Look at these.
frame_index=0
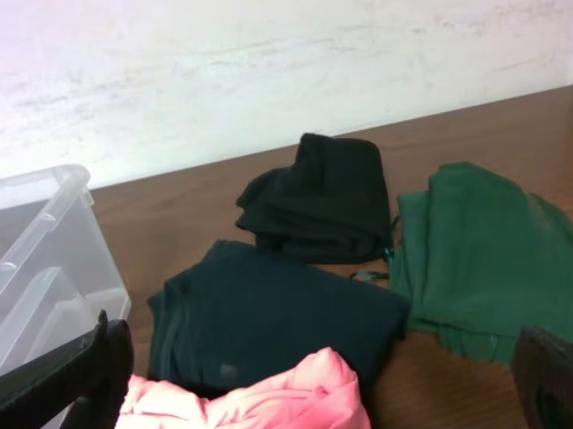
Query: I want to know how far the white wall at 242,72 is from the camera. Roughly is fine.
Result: around 0.57 m
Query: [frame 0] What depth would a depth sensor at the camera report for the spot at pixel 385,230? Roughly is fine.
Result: around 0.34 m
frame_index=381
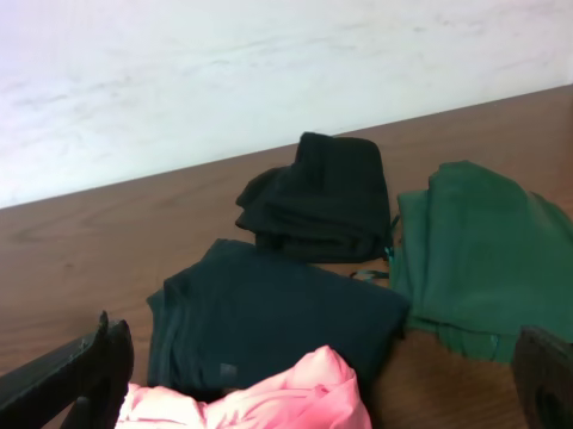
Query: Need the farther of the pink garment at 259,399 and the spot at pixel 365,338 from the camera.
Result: the spot at pixel 365,338
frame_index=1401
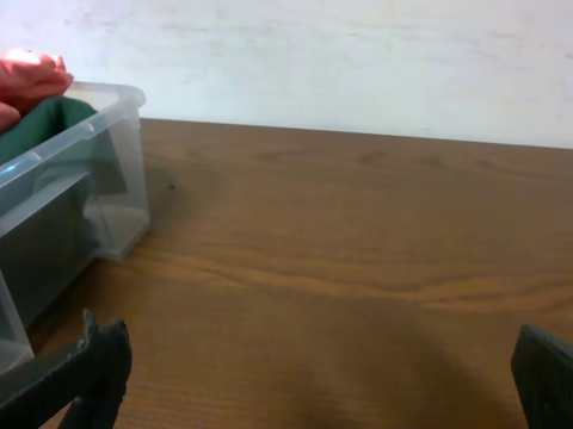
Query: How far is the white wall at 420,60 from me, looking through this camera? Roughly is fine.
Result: around 0.54 m
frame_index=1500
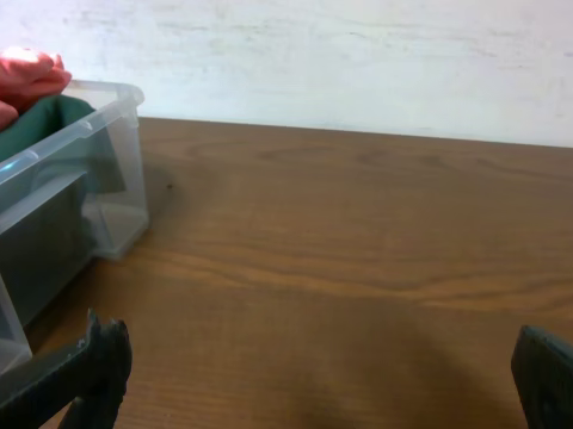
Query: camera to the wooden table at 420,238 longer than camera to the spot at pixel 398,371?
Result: yes
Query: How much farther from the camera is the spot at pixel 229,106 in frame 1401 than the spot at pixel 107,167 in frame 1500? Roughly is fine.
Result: 0.30 m
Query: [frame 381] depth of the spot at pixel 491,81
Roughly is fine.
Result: around 0.60 m
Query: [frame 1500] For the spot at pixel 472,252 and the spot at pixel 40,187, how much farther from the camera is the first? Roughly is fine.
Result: around 0.09 m
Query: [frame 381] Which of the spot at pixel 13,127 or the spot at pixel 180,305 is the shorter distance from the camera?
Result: the spot at pixel 180,305
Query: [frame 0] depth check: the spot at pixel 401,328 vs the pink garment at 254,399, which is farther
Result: the spot at pixel 401,328
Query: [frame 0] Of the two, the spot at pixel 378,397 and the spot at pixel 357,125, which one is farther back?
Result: the spot at pixel 357,125
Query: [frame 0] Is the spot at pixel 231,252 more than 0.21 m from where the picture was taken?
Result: yes
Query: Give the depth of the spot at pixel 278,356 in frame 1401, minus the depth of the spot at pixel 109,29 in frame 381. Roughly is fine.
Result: -0.25 m
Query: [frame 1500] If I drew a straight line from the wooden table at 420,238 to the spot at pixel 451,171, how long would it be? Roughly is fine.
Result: around 0.16 m
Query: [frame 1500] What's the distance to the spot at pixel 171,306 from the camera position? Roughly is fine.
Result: around 0.32 m
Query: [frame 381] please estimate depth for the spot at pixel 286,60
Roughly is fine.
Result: around 0.56 m
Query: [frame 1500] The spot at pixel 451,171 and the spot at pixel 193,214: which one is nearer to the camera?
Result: the spot at pixel 193,214
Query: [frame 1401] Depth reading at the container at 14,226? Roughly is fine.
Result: around 0.26 m
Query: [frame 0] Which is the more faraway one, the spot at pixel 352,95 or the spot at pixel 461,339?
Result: the spot at pixel 352,95
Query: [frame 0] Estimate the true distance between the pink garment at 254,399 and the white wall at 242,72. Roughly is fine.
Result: around 0.47 m
